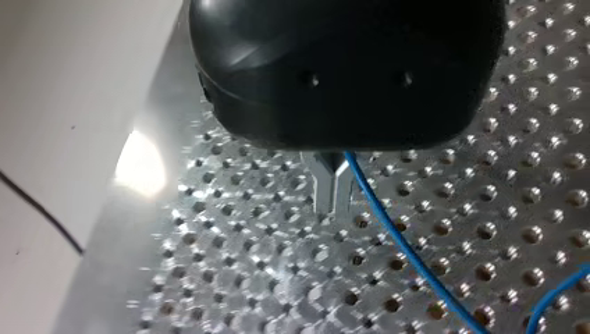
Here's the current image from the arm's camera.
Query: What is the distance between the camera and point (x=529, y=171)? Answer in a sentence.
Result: The distance between the lens and point (x=529, y=171) is 8.4 in.
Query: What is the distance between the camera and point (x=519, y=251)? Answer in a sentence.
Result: The distance between the lens and point (x=519, y=251) is 7.9 in.
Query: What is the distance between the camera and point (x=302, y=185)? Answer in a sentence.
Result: The distance between the lens and point (x=302, y=185) is 9.7 in.
